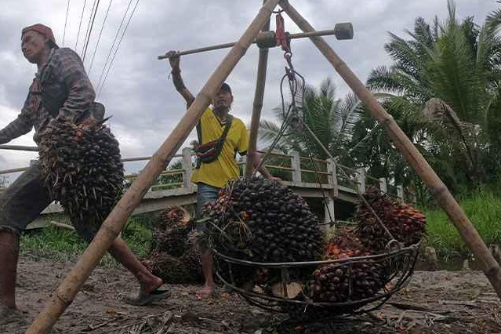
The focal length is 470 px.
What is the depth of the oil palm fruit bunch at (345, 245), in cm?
232.6
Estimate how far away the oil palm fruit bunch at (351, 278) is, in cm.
215.2
